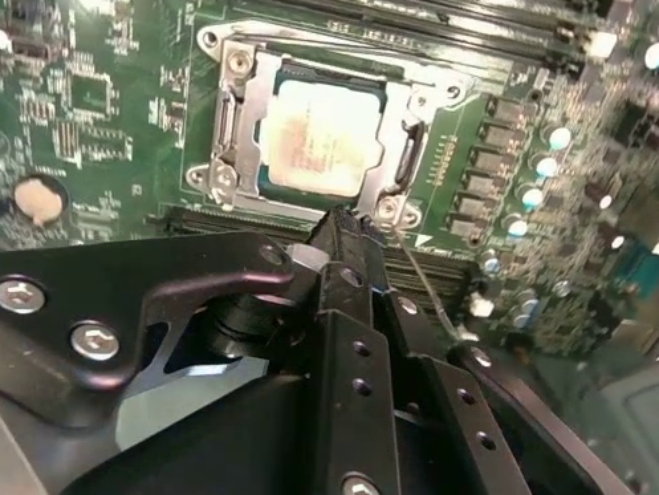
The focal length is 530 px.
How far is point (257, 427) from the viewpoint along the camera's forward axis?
0.07 meters

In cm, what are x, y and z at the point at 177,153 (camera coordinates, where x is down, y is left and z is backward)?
(-3.9, 6.3, -21.7)

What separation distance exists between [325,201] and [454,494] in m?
0.16

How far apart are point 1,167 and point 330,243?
6.43 inches

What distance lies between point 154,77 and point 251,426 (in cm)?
16.8

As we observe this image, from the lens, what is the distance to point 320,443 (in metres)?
0.07

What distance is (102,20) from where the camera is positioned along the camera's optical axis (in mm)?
191

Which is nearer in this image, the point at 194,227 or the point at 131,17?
the point at 131,17

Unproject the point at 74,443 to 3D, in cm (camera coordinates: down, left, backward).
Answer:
(2.5, 3.2, -6.4)

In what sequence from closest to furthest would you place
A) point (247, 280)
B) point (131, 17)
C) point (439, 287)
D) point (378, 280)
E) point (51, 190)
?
1. point (247, 280)
2. point (378, 280)
3. point (131, 17)
4. point (51, 190)
5. point (439, 287)

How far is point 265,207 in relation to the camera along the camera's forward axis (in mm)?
228

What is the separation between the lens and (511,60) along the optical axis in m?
0.20

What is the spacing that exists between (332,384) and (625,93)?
19.0cm

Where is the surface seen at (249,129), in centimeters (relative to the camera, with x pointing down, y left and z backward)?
(-4.6, 3.1, -20.6)

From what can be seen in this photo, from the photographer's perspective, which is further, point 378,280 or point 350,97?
point 350,97

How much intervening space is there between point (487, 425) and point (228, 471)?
1.80 inches

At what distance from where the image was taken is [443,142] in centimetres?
21.7

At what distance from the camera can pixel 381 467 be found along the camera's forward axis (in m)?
0.07

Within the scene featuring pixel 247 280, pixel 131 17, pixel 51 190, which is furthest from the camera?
pixel 51 190

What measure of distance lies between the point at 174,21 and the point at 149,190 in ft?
0.23

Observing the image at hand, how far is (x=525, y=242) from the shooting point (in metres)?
0.24

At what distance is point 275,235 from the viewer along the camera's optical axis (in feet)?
0.78

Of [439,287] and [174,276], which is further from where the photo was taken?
[439,287]
